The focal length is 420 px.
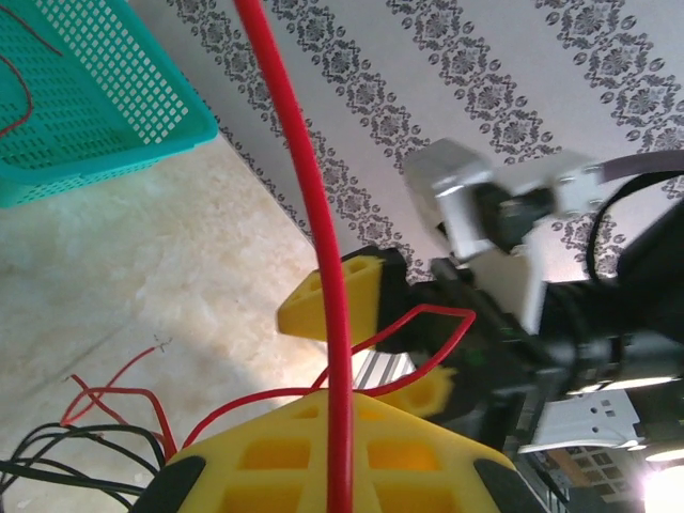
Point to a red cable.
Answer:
(310, 203)

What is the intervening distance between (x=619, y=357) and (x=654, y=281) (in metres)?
0.044

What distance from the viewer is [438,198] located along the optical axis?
15.4 cm

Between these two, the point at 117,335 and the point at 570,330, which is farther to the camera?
the point at 117,335

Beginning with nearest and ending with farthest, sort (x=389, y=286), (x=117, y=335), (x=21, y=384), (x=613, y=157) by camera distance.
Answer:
(x=389, y=286), (x=21, y=384), (x=117, y=335), (x=613, y=157)

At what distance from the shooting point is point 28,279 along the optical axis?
38.0 cm

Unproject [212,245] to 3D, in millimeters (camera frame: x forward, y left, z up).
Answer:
(554, 162, 19)

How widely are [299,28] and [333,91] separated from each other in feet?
0.339

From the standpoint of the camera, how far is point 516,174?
152mm

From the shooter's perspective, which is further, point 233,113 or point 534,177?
point 233,113

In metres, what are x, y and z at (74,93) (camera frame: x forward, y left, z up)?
(0.510, 0.320, 0.204)

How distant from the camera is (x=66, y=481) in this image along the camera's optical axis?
1.060 ft

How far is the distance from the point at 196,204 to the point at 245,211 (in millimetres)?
82

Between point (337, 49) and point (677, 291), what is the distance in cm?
57.5

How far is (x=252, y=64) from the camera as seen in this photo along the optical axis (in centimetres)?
68.1

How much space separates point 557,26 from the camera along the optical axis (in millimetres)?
508

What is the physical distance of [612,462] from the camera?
0.798 metres

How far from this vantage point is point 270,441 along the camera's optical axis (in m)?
0.072
